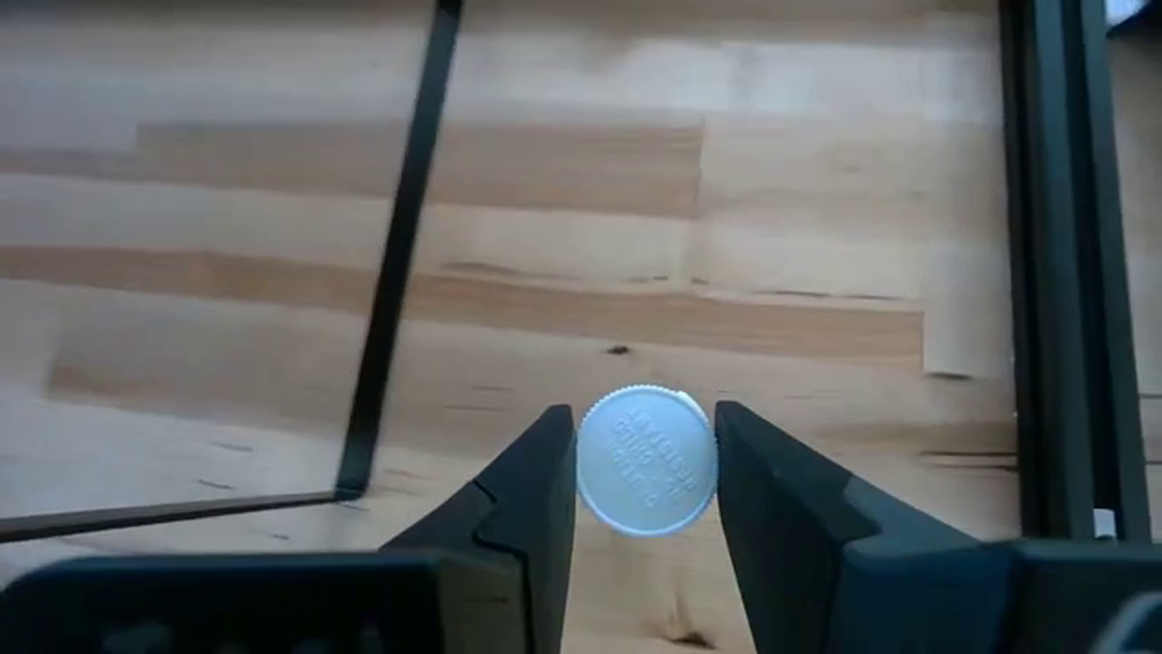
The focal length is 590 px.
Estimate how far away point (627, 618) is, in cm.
17.8
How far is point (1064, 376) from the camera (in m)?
0.165
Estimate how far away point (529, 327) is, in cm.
20.4
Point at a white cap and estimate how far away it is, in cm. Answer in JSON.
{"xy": [647, 445], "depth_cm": 10.3}
